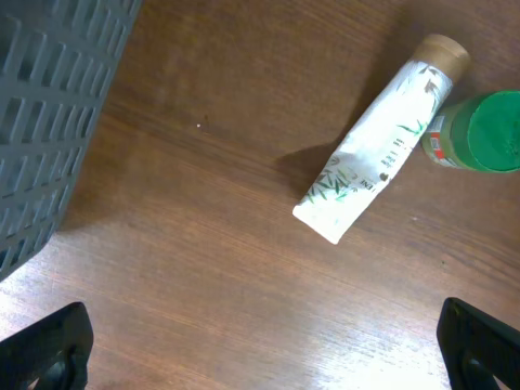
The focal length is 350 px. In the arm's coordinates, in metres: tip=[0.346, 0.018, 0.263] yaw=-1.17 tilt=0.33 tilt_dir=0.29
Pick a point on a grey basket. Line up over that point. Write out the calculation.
Grey basket: pixel (20, 57)
Spot straight below the gripper: (256, 195)
Offset right in the image ≈ -0.122 m
Offset up in the image ≈ 0.092 m
Image right, in the arm's axes = (cos(yaw), sin(yaw)) = (cos(-1.17), sin(-1.17)) = (0.390, -0.921)
Image up, in the arm's axes = (-sin(yaw), cos(yaw)) = (0.921, 0.390)
Move = offset right × image right + offset up × image up = -0.122 × (0.390, -0.921) + 0.092 × (0.921, 0.390) = (0.037, 0.148) m
New position = tip + move = (0.346, 0.018) + (0.037, 0.148) = (0.383, 0.166) m
Distance to move = √(0.037² + 0.148²) = 0.153 m
Lined up already (within 0.02 m)? 0.153 ≥ 0.02, so no
